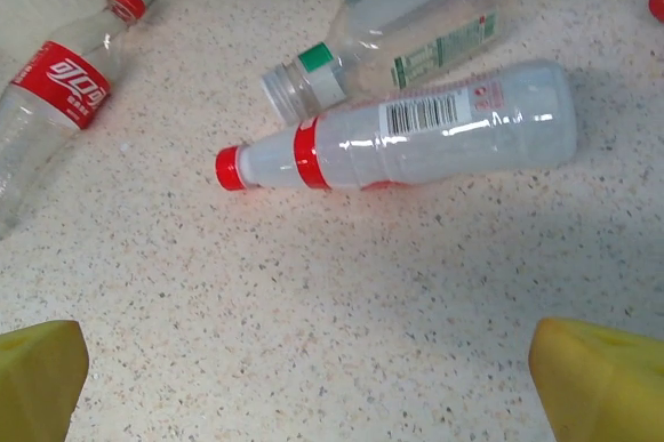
<question>does the tool need to go right to center on the red-labelled bottle at pixel <30, 121>
[A] Yes [B] No</question>
<answer>B</answer>
<question>20 cm forward along the gripper axis — would that still leave it short of the red-labelled bottle at pixel <30, 121>?
[A] No [B] Yes</question>
<answer>B</answer>
